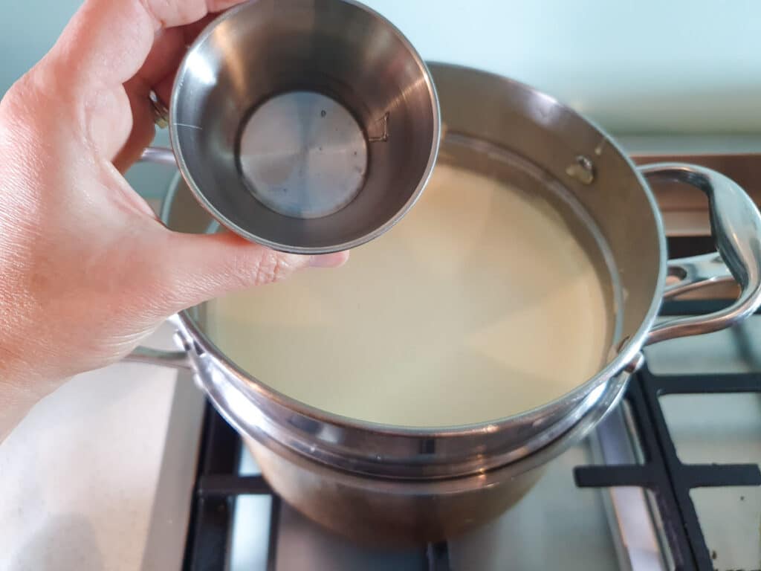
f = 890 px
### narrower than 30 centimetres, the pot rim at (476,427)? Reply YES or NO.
YES

